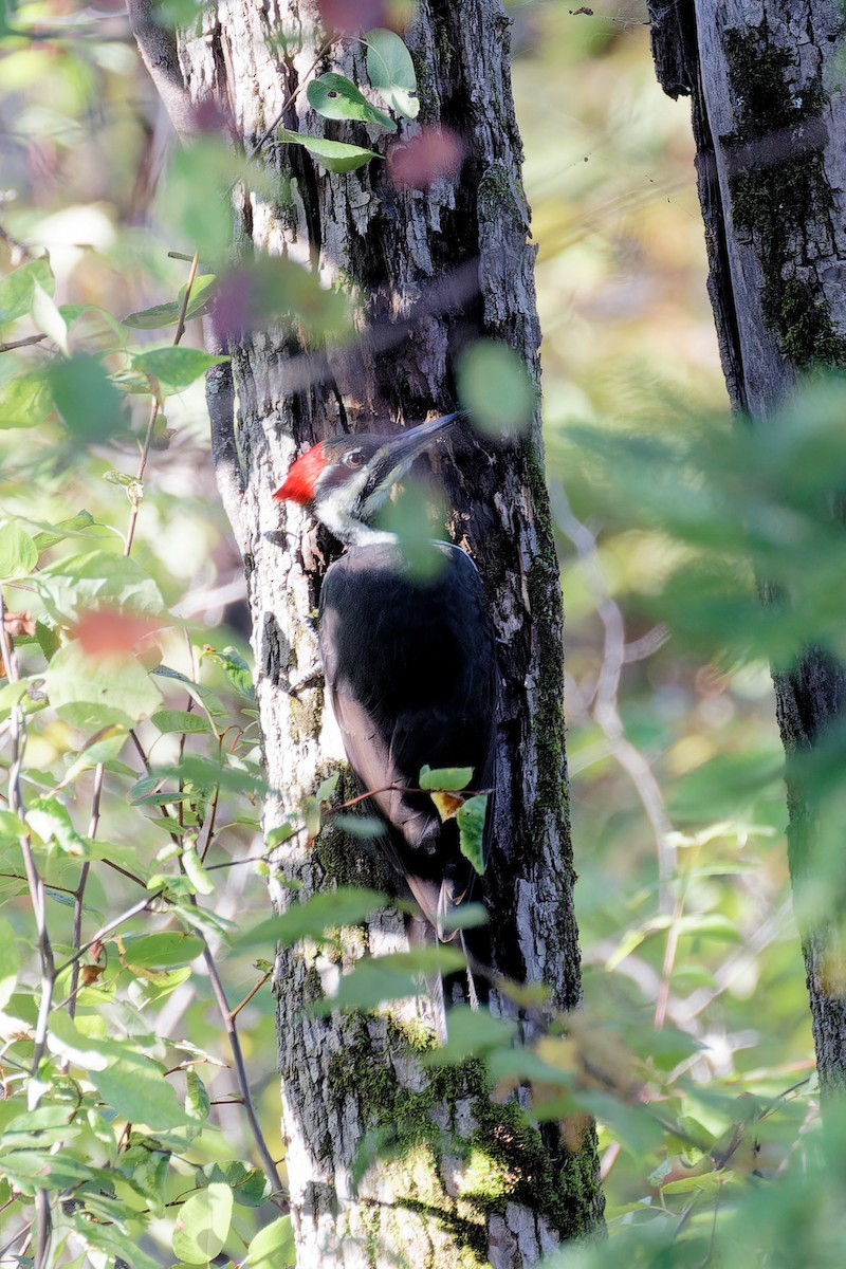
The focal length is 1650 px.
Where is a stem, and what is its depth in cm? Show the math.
Pixel: (240, 1067)
Edges: (195, 900), (275, 1194)
Size in the image = sqrt((275 - 195)^2 + (1194 - 900)^2) = 305 px
True size ≈ 17.9 cm
Distance = focal length * true size / size in the image = 1650 * 17.9 / 305 = 96.8 cm
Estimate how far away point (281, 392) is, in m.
1.016
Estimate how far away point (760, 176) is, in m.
0.912
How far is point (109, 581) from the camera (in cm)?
80.2
